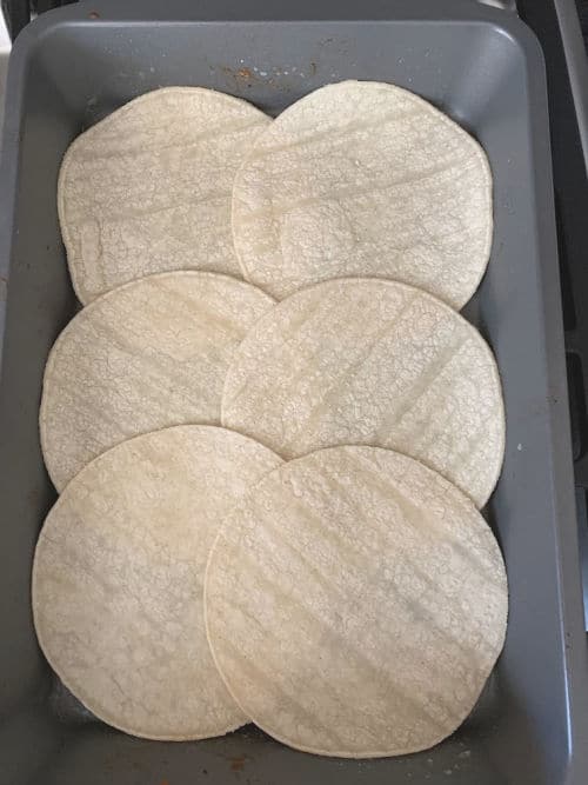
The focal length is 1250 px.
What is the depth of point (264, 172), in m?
0.673
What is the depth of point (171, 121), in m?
0.689
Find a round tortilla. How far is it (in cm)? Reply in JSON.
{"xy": [141, 580], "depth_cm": 60.9}
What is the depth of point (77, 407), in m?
0.635
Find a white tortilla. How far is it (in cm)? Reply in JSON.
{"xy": [355, 603], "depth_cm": 60.6}
